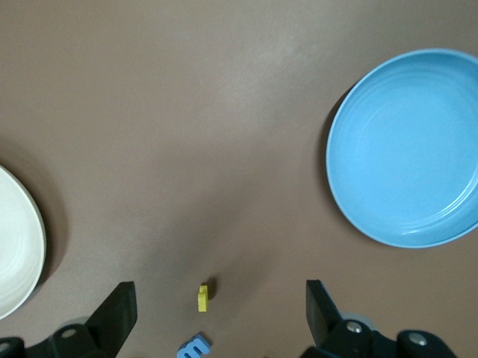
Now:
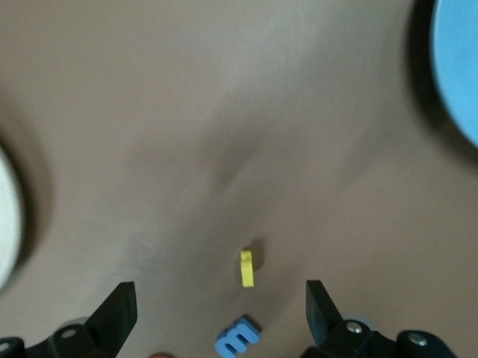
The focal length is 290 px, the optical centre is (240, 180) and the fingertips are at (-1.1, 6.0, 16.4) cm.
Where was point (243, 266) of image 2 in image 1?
[200, 296]
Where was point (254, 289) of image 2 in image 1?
[207, 313]
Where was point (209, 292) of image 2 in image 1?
[174, 314]
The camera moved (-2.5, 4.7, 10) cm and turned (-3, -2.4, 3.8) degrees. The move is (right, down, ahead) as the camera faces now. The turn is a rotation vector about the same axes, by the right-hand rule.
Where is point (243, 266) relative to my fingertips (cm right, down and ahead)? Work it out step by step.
Match in image 1: (200, 296)
Lens distortion: small
Corrected for the turn = (200, 296) rotated by (3, 2.4, -3.8) degrees = (220, 280)
Parallax in x = 220 - 243 = -23 px
Pixels from centre = 220 - 240 = -20 px
Depth = (focal length × move right - pixels from centre × move ahead) / parallax = (290 × (-2.5) - (-20) × 10) / (-23) = (-725 - (-200)) / (-23) = -525 / (-23) = 22.8 cm
Right of the camera = (x - centre x) × depth / focal length = (243 - 240) × 22.8 / 290 = 0.2 cm
Down from the camera = (y - centre y) × depth / focal length = (266 - 180) × 22.8 / 290 = 6.8 cm
From the fingertips = (right, down, depth) - fingertips = (0.2, 6.8, 22.8) - (-1.1, 6.0, 16.4) = (1.3, 0.8, 6.4) cm
Between the fingers? no
